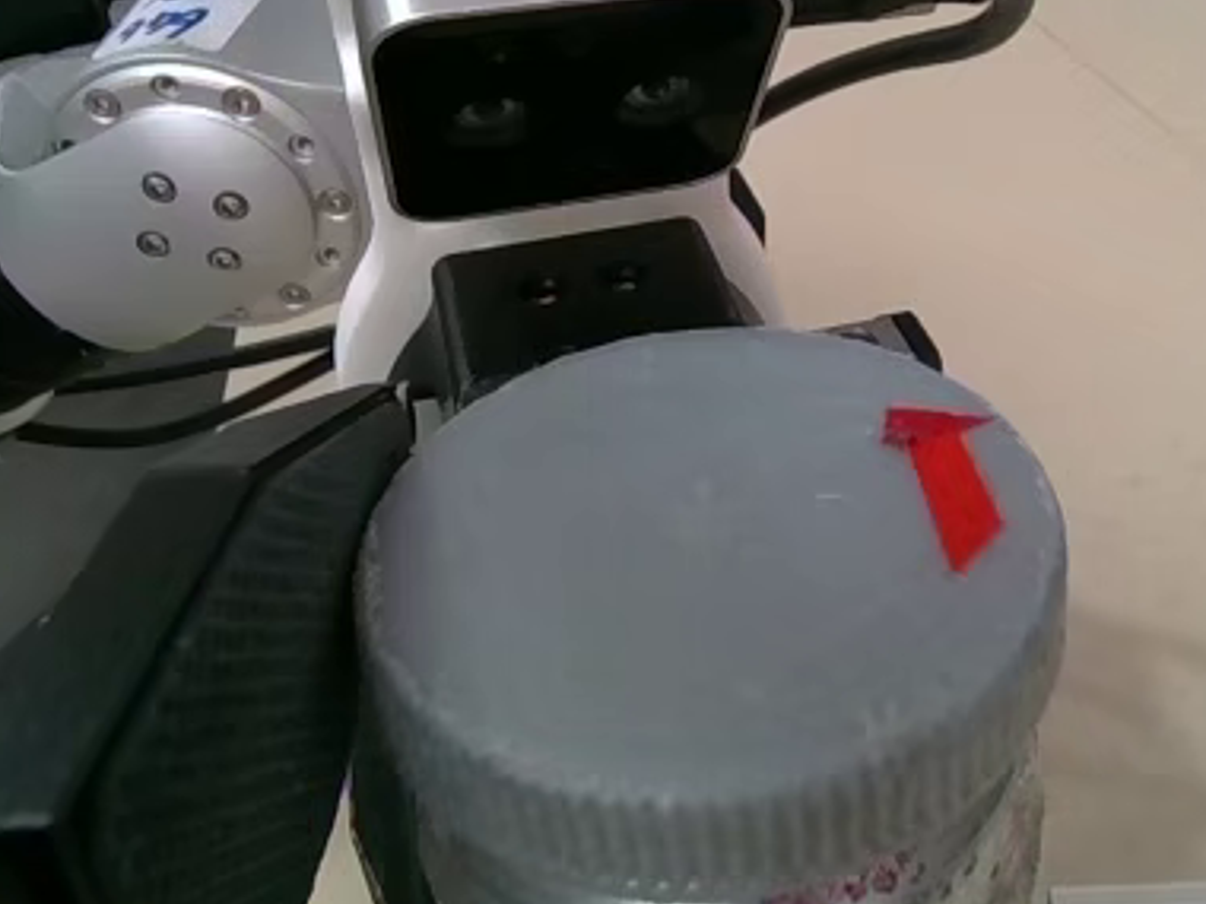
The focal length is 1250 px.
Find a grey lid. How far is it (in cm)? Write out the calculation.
Location: (683, 658)
Opposite edges: (363, 610), (1061, 610)
Apparent size = 1061 - 363 = 698 px
Actual size ≈ 4.4 cm
Depth = focal length × actual size / apparent size = 1250 × 4.4 / 698 = 7.9 cm
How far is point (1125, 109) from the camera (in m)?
0.58
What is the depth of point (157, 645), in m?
0.06
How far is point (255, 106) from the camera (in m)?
0.20
